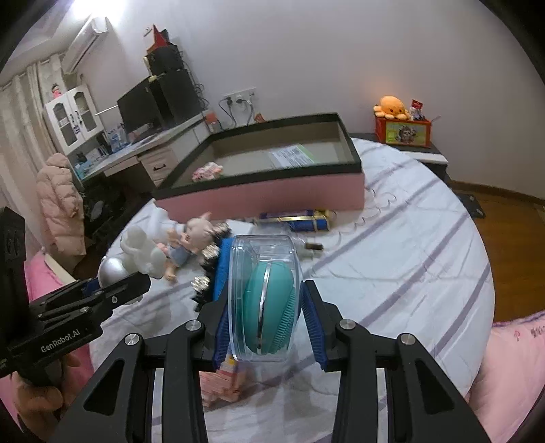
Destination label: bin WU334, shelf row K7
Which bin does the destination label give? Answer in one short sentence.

The label gives bin WU334.

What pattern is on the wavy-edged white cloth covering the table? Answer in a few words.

Plain white, no printed pattern

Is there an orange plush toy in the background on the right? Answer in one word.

Yes

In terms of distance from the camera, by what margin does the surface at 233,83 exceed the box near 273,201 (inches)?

Approximately 35.5 inches.

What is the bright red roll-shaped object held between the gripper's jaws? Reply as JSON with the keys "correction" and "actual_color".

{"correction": "The roll-shaped object at the gripper is not red.", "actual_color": "teal"}

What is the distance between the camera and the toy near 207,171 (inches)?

Approximately 13.4 inches.

